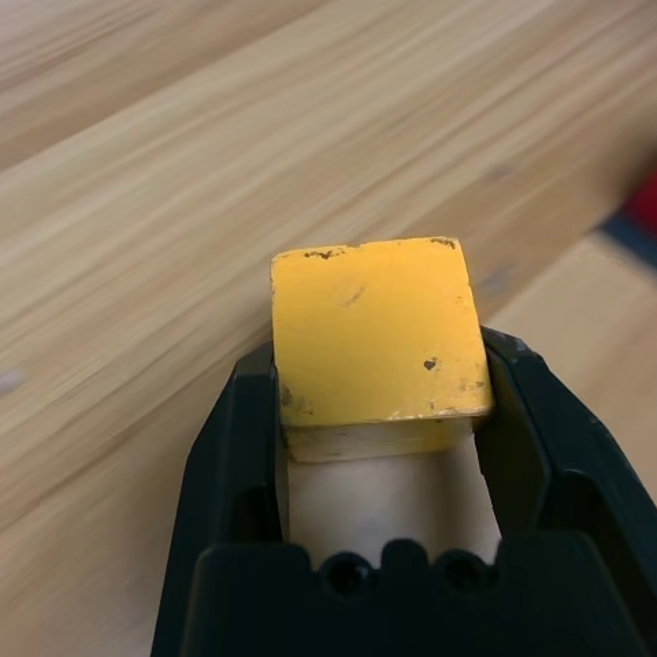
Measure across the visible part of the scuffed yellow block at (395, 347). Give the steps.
Physical size ≈ 4.1 cm
Edges: (274, 360), (481, 338)
Apparent size = sqrt((481 - 274)^2 + (360 - 338)^2) = 208 px
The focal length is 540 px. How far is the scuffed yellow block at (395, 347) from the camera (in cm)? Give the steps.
Distance = focal length * physical size / apparent size = 540 * 4.1 / 208 = 10.6 cm
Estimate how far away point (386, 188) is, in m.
0.19
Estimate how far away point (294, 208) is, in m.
0.19
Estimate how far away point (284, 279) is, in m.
0.11
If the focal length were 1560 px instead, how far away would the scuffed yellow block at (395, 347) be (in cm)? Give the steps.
Distance = focal length * physical size / apparent size = 1560 * 4.1 / 208 = 30.7 cm
